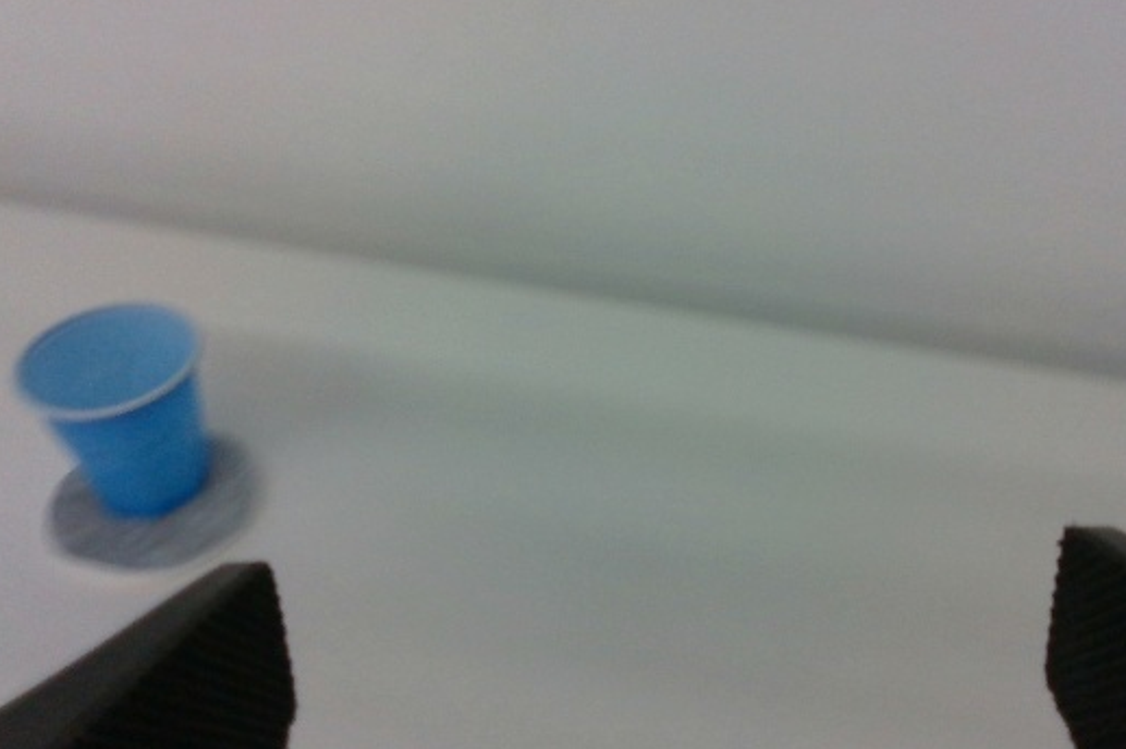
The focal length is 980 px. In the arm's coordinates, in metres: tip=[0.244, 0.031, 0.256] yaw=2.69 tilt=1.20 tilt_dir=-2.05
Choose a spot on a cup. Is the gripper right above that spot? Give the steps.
Cup: at (127, 406)
Spot straight below the gripper: below the picture
Error right in the picture ≈ -0.203 m
Error up in the picture ≈ 0.225 m
Picture right, in the arm's axes = (cos(yaw), sin(yaw)) = (cos(2.69), sin(2.69)) = (-0.900, 0.436)
Picture up, in the arm's axes = (-sin(yaw), cos(yaw)) = (-0.436, -0.900)
Move = error right × picture right + error up × picture up = -0.203 × (-0.900, 0.436) + 0.225 × (-0.436, -0.900) = (0.085, -0.291) m
Goal = tip + move = (0.244, 0.031) + (0.085, -0.291) = (0.329, -0.260) m
Length of the move = √(0.085² + (-0.291)²) = 0.303 m
Lined up (within 0.02 m)? 0.303 ≥ 0.02, so no
